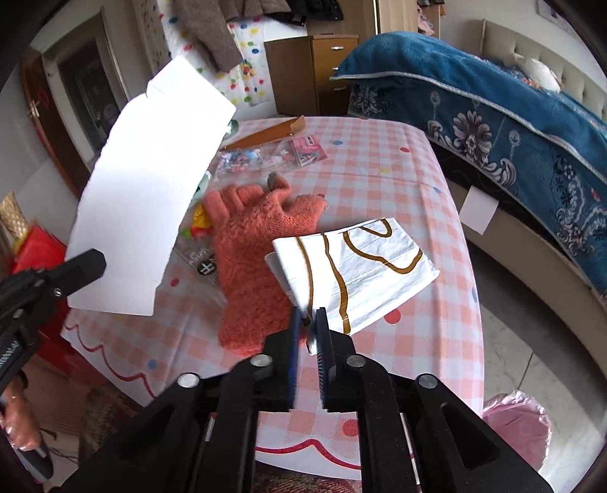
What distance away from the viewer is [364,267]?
0.509 feet

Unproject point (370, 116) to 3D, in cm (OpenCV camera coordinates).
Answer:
(16.1, -35.7, 49.7)

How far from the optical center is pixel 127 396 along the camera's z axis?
12.9cm

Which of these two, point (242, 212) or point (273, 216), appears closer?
point (273, 216)

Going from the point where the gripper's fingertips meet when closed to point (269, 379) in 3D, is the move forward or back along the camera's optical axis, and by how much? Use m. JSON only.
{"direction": "back", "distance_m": 0.059}

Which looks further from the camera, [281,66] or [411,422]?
[281,66]

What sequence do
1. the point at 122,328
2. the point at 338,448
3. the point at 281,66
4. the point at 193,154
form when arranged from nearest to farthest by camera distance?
the point at 338,448 < the point at 193,154 < the point at 122,328 < the point at 281,66

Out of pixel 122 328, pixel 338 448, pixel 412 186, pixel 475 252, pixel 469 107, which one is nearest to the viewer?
pixel 338 448

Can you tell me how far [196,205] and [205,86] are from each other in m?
0.15

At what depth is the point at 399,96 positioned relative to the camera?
1.318ft

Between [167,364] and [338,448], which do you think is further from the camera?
[167,364]

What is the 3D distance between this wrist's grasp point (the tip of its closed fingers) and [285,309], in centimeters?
1.8

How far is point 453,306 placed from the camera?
0.15 m

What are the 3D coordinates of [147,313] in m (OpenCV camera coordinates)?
(-0.118, 0.041, 0.140)

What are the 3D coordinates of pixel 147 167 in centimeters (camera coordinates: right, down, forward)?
(-9.7, -5.5, 11.1)

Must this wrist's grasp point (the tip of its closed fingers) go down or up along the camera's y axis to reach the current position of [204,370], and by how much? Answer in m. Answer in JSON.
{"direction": "down", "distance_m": 0.045}

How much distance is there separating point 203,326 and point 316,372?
93 millimetres

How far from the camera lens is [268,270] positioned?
167mm

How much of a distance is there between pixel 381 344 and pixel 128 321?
0.22 meters

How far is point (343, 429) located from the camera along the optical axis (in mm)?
114

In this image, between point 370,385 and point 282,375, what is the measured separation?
2.9 centimetres

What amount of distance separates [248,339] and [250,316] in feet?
0.05

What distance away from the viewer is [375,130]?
0.33 m

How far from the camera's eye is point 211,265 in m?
0.19

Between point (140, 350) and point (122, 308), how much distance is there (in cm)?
6.0

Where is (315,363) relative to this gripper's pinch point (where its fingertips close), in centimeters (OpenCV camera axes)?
(0.5, 3.3, 1.4)

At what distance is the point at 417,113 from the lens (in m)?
0.40
